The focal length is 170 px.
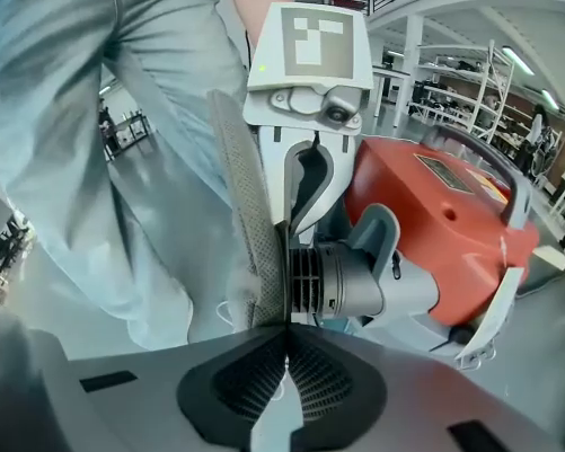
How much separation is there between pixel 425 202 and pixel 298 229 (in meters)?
0.112

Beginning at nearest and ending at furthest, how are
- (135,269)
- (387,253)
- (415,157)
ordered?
1. (387,253)
2. (415,157)
3. (135,269)

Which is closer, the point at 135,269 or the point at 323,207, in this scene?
the point at 323,207

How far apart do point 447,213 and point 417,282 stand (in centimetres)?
5.6

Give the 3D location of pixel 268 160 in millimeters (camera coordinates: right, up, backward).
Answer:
(-12, 57, -144)

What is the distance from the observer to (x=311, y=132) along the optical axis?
13.9 cm

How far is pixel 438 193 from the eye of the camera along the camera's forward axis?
0.102m

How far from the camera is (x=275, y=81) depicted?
110mm

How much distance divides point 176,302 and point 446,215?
0.547 metres

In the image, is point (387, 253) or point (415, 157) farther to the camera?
point (415, 157)

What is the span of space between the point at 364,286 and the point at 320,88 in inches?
6.07

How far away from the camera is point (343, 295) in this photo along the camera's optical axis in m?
0.113

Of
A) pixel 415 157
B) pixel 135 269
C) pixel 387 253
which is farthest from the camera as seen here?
pixel 135 269

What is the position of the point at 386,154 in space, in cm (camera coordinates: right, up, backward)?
(9.6, 6.8, -13.8)

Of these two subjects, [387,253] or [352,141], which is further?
[352,141]

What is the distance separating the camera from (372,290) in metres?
0.111

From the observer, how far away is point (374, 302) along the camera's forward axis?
0.111 m

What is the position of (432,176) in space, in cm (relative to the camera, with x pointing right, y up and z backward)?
(13.1, 4.6, -11.7)

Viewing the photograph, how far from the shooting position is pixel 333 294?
0.372ft

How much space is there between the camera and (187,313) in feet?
1.417

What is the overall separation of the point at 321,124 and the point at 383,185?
2.93 inches

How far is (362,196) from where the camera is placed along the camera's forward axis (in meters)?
0.150

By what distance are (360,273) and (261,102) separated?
15.7cm
